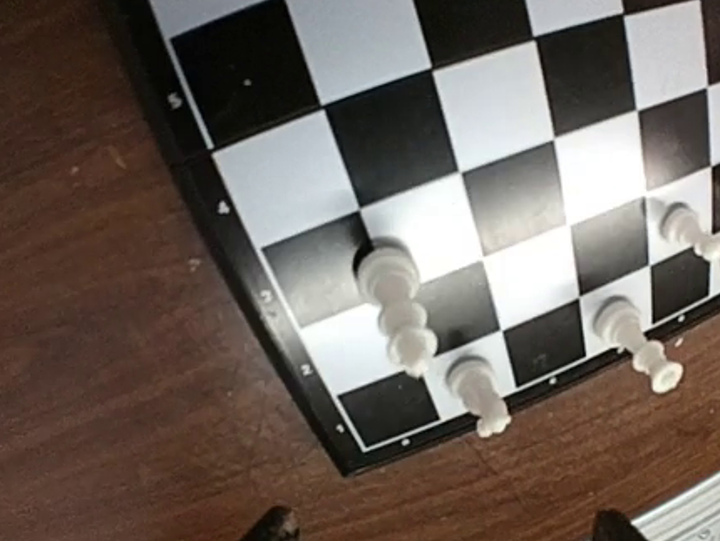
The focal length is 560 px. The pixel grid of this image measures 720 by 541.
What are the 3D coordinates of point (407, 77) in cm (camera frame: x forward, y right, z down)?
(14.7, 1.2, -5.2)

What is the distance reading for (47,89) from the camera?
147 millimetres

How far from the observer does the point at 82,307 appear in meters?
0.183

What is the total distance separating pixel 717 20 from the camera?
149 millimetres

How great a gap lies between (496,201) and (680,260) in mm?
88

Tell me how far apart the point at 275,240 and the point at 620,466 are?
0.242 meters

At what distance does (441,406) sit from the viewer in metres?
0.209

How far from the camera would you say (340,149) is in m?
0.154

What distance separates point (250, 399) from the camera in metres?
0.214

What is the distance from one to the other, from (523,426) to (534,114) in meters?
0.152

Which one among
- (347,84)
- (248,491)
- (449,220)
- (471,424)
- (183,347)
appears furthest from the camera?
(248,491)

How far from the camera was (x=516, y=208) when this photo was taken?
172 millimetres

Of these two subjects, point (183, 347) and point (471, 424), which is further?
point (471, 424)

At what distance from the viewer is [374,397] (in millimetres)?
201

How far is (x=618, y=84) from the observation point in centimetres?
15.6

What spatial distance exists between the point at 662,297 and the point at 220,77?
0.181 metres

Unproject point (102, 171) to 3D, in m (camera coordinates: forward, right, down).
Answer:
(0.162, -0.080, -0.029)

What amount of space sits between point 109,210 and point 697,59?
0.199m

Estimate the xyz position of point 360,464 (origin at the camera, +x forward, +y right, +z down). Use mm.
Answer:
(218, -1, 78)

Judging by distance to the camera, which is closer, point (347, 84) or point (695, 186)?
point (347, 84)

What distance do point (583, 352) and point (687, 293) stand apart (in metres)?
0.052

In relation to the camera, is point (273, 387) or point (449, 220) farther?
point (273, 387)

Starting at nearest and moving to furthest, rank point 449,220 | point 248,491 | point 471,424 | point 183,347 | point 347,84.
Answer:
1. point 347,84
2. point 449,220
3. point 183,347
4. point 471,424
5. point 248,491
